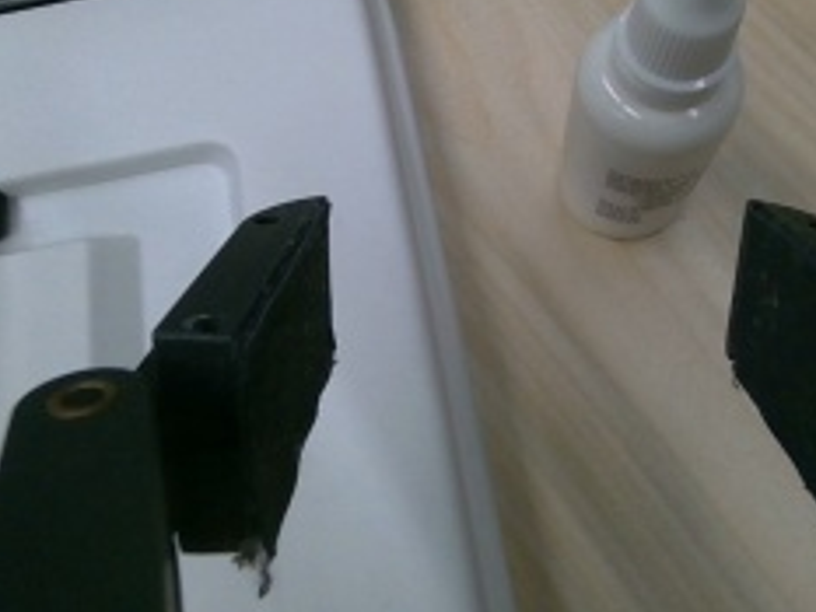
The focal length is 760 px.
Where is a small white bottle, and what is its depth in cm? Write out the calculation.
Pixel: (656, 92)
Opposite edges: (594, 44), (730, 124)
Apparent size = √((730 − 594)² + (124 − 44)²) = 158 px
Physical size ≈ 2.8 cm
Distance from the camera = focal length × physical size / apparent size = 760 × 2.8 / 158 = 13.5 cm
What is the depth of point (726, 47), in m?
0.119
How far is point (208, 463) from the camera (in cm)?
6.9
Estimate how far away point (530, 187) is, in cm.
18.6
